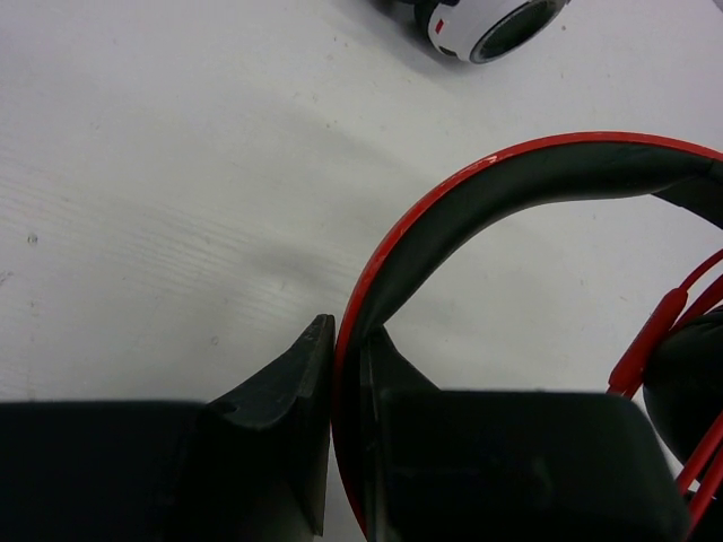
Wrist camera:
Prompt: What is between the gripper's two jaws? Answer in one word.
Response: Headphones

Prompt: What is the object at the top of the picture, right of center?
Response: It is a white, rounded object with a dark circular end and a small red mark on its side.

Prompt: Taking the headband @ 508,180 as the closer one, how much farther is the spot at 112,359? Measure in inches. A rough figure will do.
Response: 4 inches

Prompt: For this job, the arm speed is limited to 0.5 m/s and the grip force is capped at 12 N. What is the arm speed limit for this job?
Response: 0.5 m/s

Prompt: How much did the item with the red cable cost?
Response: The photo doesn't show its price, so I can't tell.

